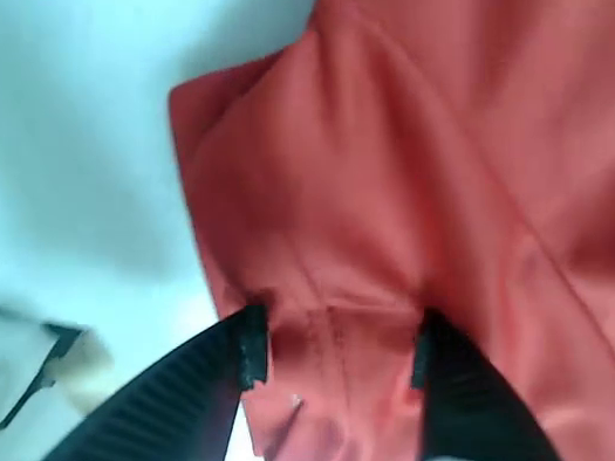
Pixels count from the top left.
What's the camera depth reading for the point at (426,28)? About 3.9 in
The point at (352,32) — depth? About 4.0 in
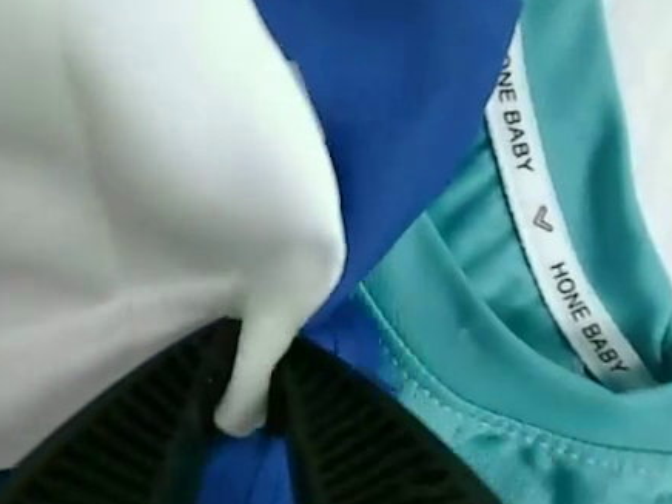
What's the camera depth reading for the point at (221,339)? About 5.2 in
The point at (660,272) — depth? About 5.8 in
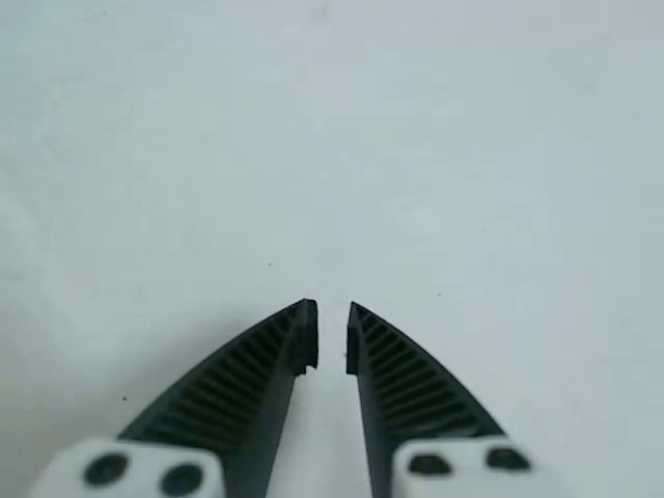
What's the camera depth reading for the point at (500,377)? About 6.2 in
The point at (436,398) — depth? About 3.7 in
